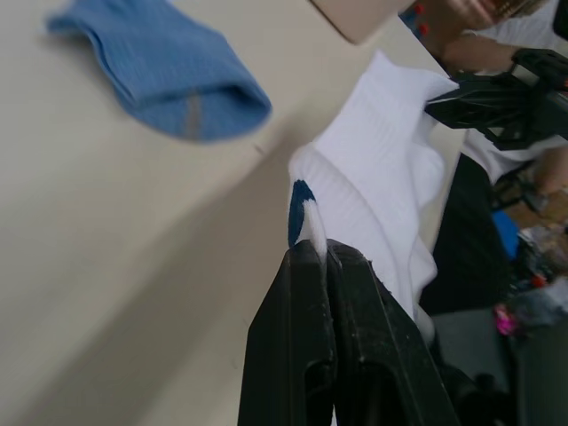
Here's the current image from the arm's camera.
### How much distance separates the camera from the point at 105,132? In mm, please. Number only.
181

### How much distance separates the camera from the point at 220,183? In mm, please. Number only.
209

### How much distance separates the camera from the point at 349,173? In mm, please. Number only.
154

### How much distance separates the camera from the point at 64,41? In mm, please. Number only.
192

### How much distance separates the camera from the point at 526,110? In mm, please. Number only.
223

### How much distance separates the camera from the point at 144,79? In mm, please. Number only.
192

